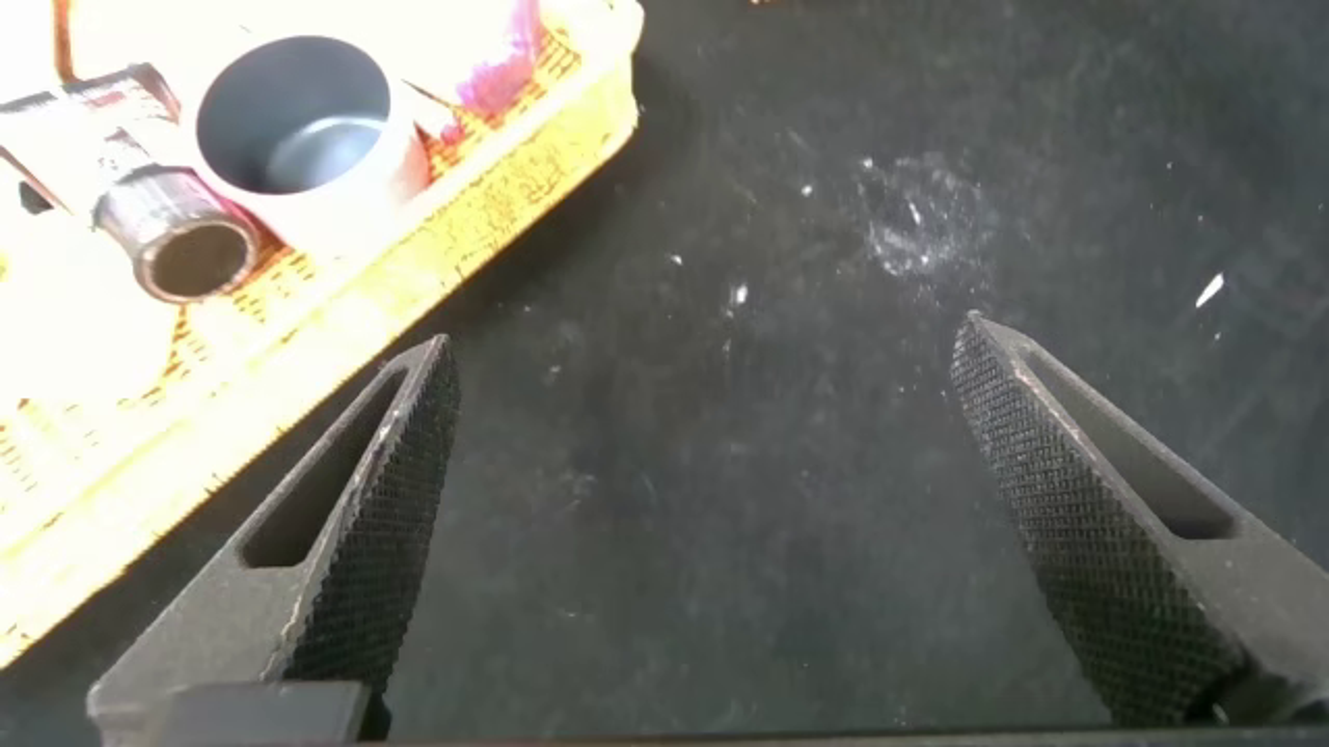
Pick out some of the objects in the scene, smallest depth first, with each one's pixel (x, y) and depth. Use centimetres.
yellow plastic basket: [84, 494]; 23.2 cm
white cup: [310, 135]; 33.0 cm

